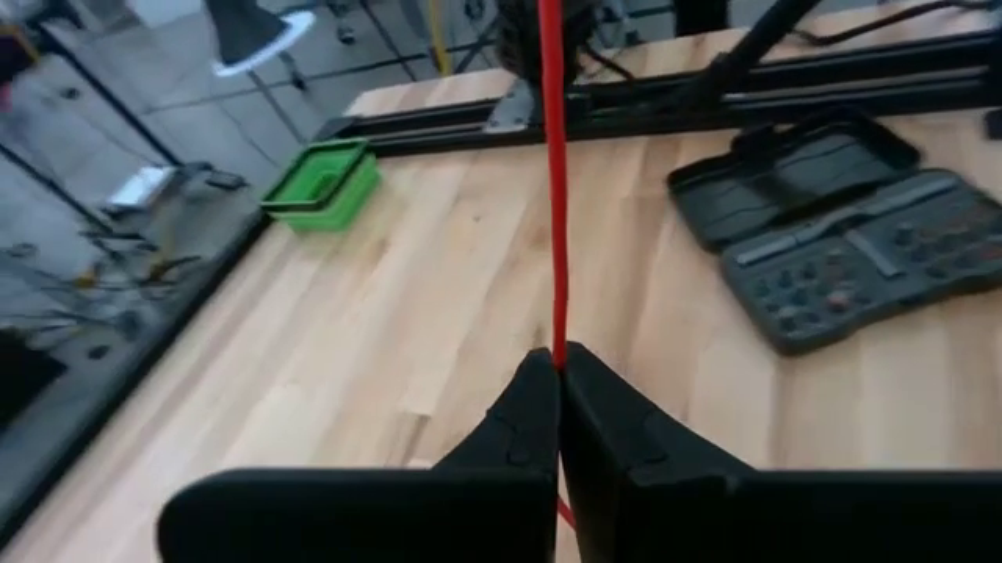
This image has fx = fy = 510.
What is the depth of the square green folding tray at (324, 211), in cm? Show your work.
Actual size ≈ 13.6 cm
Edges: (293, 228), (364, 140)
Size in pixels = √((364 − 293)² + (228 − 140)²) = 113 px
Distance from the camera = focal length × actual size / size in pixels = 510 × 13.6 / 113 = 61.4 cm
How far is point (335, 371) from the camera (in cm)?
44.5
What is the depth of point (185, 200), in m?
2.847
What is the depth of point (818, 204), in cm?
35.4
